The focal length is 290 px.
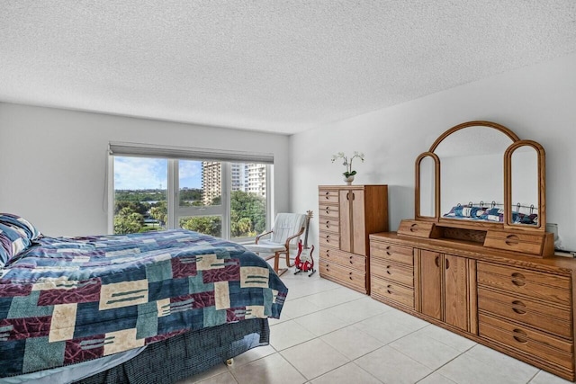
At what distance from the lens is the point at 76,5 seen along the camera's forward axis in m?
1.66

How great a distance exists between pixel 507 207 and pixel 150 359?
3.03 meters

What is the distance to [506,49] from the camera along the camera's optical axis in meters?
2.19

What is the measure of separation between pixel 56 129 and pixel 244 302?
11.4 ft

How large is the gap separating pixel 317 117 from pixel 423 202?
75.1 inches

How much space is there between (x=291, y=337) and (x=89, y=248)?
1.89 m

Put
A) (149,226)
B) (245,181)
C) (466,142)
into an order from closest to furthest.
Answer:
1. (466,142)
2. (149,226)
3. (245,181)

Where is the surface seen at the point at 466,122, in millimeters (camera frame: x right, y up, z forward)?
(1786, 693, 2893)

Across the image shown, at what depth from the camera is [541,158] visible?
235 cm

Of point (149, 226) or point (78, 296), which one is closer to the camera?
point (78, 296)

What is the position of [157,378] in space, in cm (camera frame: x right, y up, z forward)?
(-81, -116, 180)

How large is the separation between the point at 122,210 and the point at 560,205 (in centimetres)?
494

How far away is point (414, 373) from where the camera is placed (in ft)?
6.54

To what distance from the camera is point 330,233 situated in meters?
4.07

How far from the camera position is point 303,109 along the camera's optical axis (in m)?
3.81

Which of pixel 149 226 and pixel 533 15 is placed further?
pixel 149 226

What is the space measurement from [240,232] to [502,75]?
421 centimetres

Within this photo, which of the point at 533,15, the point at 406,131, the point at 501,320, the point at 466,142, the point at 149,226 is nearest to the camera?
the point at 533,15

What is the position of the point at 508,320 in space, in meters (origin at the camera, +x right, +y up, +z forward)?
(1.68, -0.98, 2.21)

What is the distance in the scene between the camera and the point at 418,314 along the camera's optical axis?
112 inches

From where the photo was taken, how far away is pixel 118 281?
1.70 metres

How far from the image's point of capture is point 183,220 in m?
4.66
